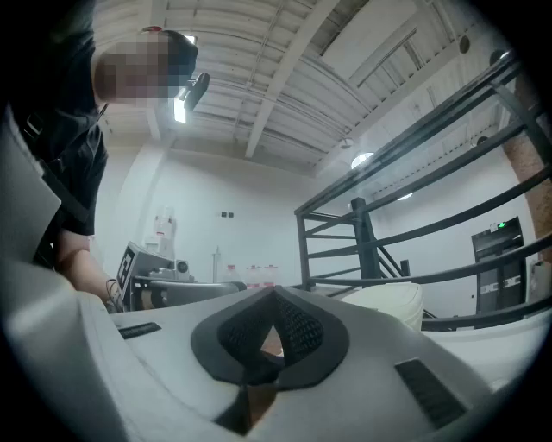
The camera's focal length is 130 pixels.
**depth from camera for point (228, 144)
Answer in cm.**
300.1 centimeters from the camera.

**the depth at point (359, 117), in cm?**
The camera is 229.6 centimeters from point (359, 117).

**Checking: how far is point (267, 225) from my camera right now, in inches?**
The depth is 108.1 inches.

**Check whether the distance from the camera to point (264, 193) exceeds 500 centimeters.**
no

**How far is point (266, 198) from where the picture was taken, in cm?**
The camera is 296.1 centimeters from point (266, 198).

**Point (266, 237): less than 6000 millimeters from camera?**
yes

